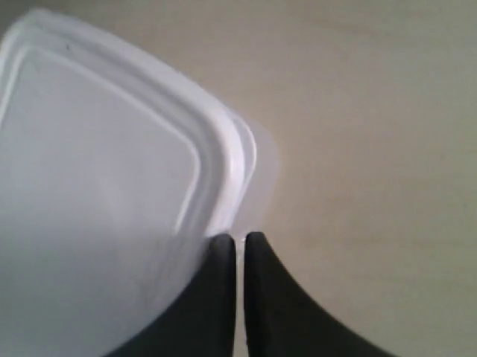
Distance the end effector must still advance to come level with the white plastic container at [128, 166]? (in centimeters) About 8 centimeters.
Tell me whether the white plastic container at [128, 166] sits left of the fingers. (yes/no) Yes
